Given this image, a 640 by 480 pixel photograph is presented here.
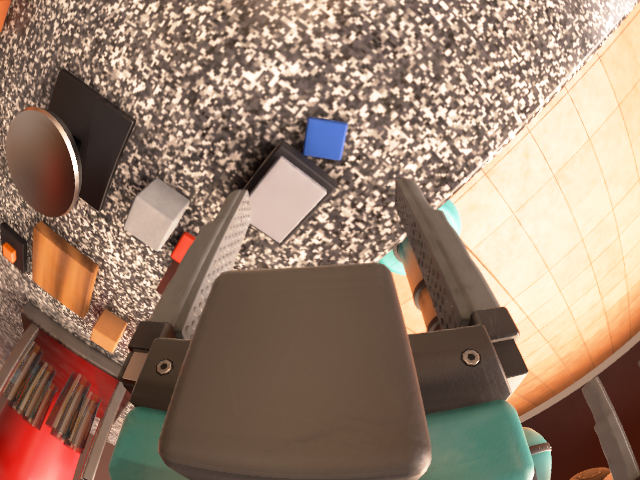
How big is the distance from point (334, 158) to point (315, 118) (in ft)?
0.141

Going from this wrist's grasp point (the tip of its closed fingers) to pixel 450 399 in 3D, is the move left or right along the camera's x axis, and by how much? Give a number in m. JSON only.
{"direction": "right", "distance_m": 0.024}

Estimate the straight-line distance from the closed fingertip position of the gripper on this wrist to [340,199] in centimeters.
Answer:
15.4

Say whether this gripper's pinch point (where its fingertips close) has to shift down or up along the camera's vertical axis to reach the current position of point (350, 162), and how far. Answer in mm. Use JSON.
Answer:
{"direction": "up", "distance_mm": 53}

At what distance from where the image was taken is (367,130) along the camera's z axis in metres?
0.277

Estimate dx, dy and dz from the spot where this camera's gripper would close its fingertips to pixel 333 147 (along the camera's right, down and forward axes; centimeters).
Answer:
(1.2, -6.3, 11.1)

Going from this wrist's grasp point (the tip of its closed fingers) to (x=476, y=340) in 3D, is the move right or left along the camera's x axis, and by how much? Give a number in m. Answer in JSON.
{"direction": "right", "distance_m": 0.034}

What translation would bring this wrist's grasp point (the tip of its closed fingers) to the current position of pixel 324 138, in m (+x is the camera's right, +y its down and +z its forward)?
(0.003, -0.071, 0.106)

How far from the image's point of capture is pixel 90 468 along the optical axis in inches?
13.35

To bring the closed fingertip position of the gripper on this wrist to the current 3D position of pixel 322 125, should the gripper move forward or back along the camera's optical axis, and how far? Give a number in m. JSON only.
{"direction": "forward", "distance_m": 0.099}

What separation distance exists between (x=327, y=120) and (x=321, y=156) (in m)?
0.036

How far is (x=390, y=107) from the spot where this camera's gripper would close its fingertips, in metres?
0.154

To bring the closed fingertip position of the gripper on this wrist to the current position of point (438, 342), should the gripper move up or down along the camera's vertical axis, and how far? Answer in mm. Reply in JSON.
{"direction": "down", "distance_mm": 46}

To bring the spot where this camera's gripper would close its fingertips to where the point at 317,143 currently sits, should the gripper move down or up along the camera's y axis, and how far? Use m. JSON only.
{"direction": "up", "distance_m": 0.067}

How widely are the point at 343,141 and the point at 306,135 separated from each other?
0.035 meters

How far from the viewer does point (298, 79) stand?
250 mm

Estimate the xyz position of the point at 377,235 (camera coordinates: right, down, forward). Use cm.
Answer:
(6.6, -0.5, 34.3)

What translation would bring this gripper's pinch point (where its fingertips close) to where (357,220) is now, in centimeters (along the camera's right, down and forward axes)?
(4.0, 0.2, 16.6)

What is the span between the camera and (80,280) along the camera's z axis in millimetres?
369

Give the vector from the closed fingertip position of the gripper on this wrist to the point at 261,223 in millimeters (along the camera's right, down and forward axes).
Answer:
(-60, 7, 134)
